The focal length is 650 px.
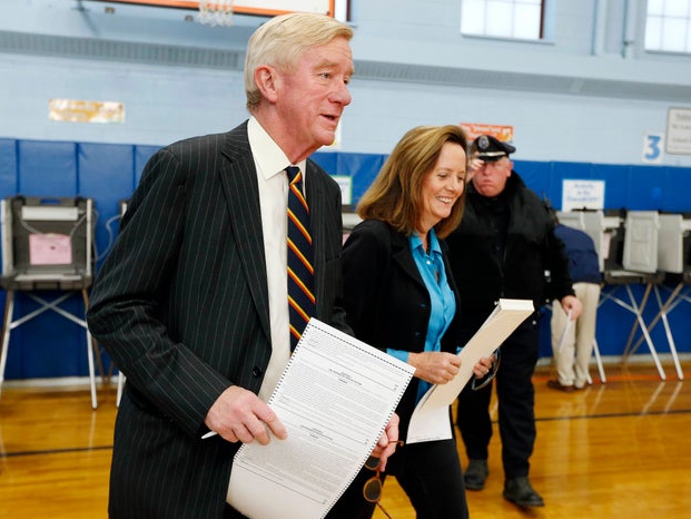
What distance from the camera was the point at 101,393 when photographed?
5.16 metres

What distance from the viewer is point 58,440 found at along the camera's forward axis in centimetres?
407

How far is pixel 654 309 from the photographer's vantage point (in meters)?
6.80

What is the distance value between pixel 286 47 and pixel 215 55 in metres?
4.78

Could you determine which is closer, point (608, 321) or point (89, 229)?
point (89, 229)

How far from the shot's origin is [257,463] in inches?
44.1

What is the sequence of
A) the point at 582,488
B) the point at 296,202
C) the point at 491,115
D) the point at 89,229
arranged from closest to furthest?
the point at 296,202 → the point at 582,488 → the point at 89,229 → the point at 491,115

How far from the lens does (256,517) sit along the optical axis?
118 centimetres

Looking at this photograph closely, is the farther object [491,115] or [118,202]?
[491,115]

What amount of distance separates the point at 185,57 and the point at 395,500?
4.07 metres

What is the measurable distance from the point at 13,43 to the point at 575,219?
201 inches

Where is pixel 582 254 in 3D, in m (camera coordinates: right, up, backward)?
(2.05, 0.04, -5.70)

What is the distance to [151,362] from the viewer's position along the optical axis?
3.43 ft

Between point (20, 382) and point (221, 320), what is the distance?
4913 mm

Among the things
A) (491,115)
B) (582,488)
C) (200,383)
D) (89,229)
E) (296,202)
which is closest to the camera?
(200,383)

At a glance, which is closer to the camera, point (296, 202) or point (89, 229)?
point (296, 202)

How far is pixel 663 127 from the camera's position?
695 cm

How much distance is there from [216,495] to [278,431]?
0.63ft

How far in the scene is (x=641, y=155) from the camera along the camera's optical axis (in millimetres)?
6913

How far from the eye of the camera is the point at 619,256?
6377 millimetres

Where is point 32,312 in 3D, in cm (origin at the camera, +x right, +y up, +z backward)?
(-252, -43, -520)

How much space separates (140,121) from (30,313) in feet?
6.05

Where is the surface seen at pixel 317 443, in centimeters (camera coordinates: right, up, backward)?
(-5, -31, -110)
